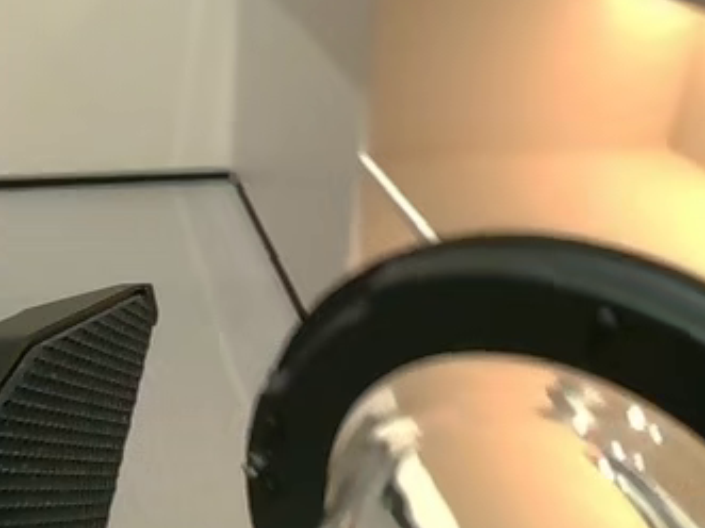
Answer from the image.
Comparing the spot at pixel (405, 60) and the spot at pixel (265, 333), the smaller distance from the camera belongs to the spot at pixel (405, 60).
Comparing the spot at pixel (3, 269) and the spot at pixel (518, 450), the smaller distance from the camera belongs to the spot at pixel (518, 450).
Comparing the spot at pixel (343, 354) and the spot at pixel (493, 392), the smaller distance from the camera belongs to the spot at pixel (493, 392).
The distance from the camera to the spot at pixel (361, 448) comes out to 18.4 inches.
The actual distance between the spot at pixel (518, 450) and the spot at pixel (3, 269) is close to 45.3 inches.
